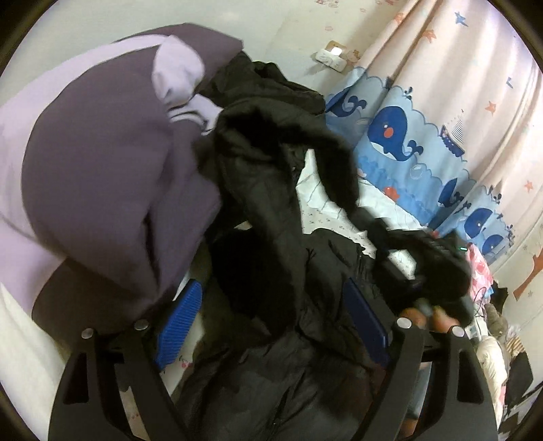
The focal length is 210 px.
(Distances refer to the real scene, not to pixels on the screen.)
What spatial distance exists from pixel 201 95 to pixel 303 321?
1.366 ft

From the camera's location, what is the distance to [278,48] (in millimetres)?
767

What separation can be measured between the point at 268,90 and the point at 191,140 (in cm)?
32.9

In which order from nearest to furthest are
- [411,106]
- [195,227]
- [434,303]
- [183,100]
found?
[195,227], [183,100], [434,303], [411,106]

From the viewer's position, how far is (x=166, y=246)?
0.09 metres

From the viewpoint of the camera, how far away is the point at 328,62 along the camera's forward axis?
74.6cm

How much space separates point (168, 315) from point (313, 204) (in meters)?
0.56

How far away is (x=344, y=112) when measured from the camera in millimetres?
809

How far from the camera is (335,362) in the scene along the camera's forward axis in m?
0.21

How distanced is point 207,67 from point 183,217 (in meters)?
0.17

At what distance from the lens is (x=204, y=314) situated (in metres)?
0.23

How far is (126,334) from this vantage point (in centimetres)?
6.1

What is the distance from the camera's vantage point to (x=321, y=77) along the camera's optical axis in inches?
32.00

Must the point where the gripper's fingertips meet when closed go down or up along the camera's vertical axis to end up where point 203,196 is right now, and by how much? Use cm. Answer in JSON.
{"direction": "up", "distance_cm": 5.3}

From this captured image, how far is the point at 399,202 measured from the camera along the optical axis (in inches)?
34.69

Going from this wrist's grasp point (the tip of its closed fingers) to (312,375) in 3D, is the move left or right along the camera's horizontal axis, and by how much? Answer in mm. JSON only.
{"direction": "right", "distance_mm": 46}

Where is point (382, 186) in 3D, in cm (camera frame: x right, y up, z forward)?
(51.7, 19.3, 86.9)

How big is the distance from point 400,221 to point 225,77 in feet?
2.69

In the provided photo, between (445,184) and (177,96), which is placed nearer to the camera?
(177,96)

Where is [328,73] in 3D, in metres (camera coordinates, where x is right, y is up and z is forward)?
(0.272, 0.750, 0.789)

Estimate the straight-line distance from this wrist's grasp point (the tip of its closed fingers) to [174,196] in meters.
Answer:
0.08

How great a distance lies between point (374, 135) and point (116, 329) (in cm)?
96.2

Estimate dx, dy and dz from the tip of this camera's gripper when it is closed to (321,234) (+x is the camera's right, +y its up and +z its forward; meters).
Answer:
(0.108, 0.020, 0.322)

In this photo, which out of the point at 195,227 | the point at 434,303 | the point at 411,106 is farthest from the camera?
the point at 411,106

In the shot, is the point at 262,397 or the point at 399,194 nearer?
the point at 262,397

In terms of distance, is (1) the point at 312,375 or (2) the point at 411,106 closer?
(1) the point at 312,375

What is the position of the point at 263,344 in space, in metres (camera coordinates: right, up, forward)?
(-0.009, -0.116, 0.183)
